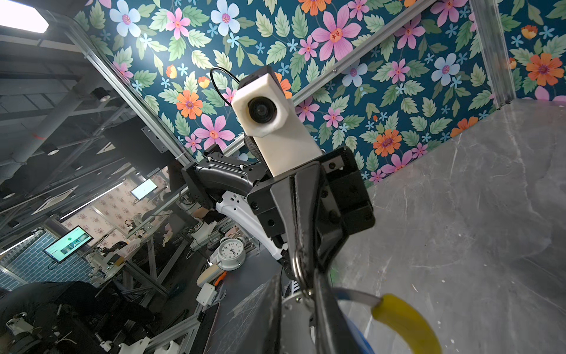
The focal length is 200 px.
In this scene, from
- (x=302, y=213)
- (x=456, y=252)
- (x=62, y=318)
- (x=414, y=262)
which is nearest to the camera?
(x=302, y=213)

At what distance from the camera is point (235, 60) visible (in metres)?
0.637

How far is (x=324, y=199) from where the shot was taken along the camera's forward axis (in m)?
0.166

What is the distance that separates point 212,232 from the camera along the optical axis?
1289 mm

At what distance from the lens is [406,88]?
67.4 centimetres

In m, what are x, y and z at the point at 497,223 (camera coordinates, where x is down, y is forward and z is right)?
(0.098, 0.392, 0.396)

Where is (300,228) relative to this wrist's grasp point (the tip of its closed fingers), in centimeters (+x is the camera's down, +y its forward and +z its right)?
(-1.7, 2.7, 0.3)

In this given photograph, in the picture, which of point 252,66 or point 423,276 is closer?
point 423,276

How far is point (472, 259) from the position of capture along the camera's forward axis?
37.2cm

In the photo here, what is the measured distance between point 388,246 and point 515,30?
0.660 m

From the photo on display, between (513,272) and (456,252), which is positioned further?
(456,252)

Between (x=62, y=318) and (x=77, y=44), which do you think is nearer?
(x=77, y=44)

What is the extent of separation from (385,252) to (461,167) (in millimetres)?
311

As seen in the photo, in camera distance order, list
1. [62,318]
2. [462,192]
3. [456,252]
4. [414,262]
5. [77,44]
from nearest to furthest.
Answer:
[456,252] < [414,262] < [462,192] < [77,44] < [62,318]

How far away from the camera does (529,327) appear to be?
0.894 ft

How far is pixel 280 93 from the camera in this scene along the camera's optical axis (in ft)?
0.478

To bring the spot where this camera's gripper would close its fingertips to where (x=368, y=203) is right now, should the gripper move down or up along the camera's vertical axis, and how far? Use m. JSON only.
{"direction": "up", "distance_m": 0.024}

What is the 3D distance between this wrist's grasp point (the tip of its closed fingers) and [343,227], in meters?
0.087

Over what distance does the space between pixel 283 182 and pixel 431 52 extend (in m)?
0.737

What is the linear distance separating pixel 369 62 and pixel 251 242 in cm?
79.6

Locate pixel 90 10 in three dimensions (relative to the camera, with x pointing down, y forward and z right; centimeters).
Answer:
(-44.0, 58.4, -60.9)

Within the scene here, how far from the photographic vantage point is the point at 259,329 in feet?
0.201

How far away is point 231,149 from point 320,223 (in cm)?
62.0

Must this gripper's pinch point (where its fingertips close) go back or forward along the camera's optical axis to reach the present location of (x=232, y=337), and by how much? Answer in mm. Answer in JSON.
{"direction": "back", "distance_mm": 36}

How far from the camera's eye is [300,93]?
0.639m

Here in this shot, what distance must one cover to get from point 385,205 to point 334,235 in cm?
51.6

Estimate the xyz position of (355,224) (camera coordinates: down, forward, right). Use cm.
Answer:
(4.4, 17.6, 5.2)
